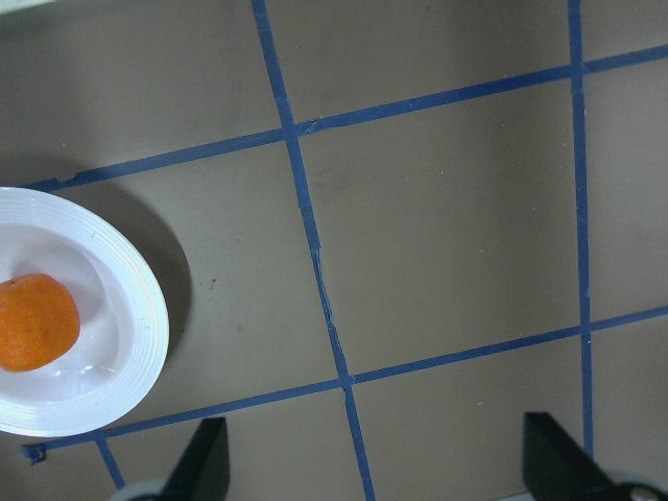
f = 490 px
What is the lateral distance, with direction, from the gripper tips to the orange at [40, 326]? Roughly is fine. Left: 23 cm
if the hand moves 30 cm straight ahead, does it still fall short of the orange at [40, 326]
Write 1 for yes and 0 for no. 0
